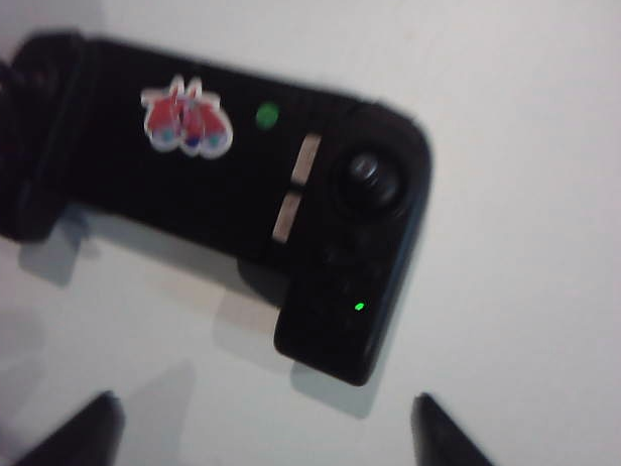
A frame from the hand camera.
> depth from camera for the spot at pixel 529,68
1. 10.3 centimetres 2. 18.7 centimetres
2
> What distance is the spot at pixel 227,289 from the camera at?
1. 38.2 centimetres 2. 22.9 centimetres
2
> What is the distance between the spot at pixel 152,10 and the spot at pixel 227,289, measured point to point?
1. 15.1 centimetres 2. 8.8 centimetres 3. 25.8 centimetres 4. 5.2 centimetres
1
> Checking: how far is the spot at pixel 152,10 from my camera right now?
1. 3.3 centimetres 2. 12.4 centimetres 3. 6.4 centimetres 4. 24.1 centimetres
4
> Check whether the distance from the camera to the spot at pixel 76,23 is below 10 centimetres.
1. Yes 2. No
2
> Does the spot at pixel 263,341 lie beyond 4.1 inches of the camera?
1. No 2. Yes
2
